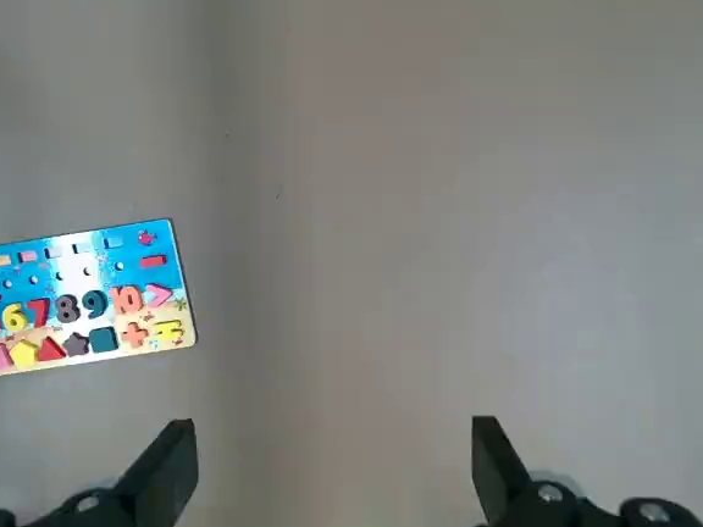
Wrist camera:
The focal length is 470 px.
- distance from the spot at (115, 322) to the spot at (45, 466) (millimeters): 244
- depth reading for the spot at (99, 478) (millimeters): 694
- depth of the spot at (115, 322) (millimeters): 654
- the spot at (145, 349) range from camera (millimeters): 660
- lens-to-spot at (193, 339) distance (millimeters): 658
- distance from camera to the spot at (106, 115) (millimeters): 617
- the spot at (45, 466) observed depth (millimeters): 692
